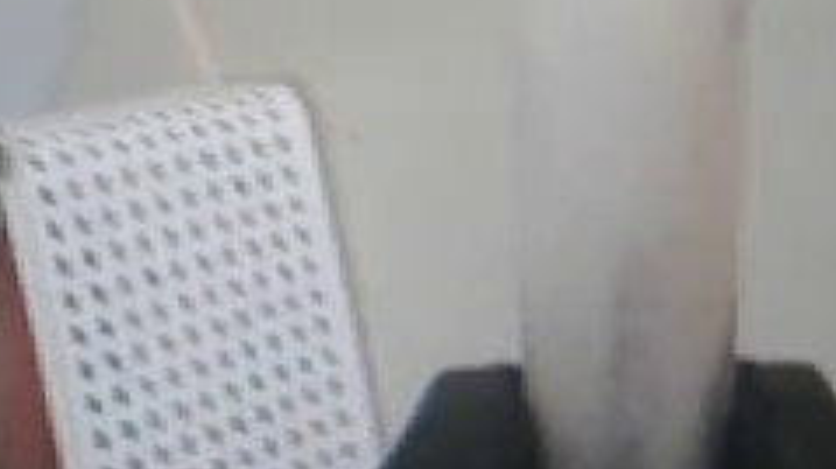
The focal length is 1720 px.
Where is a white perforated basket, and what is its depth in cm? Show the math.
Pixel: (169, 218)
Edges: (58, 436), (366, 369)
Size in the image = sqrt((366 - 58)^2 + (436 - 369)^2) = 315 px
Actual size ≈ 9.1 cm
Depth = focal length * actual size / size in the image = 1720 * 9.1 / 315 = 49.7 cm
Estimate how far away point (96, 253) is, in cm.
46.8
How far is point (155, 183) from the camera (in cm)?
48.0
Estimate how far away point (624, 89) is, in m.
0.09
